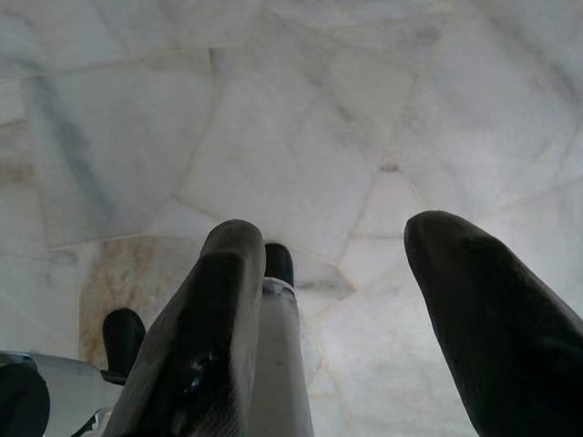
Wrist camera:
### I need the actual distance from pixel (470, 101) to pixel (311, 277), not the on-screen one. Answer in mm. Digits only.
429

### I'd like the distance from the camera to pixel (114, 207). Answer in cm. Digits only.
65.2

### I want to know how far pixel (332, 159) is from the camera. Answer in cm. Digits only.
65.6

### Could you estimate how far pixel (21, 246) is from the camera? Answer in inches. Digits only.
25.5

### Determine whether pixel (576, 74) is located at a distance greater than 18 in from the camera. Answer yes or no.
yes

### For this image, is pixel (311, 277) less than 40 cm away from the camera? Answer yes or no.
no

